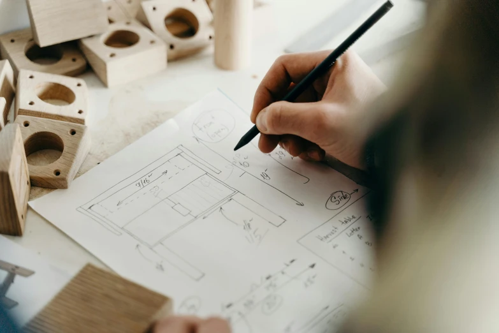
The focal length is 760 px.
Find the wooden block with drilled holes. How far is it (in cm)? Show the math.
Position in the image: (125, 53)
Edge pixels: (85, 55), (166, 51)
Size in the image = √((166 − 85)² + (55 − 51)²) = 81 px
Physical size ≈ 8.0 cm
Depth = focal length × physical size ÷ size in the image = 760 × 8.0 ÷ 81 = 75.1 cm
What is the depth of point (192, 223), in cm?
61.2
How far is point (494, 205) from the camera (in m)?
0.464
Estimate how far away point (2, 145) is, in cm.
57.5
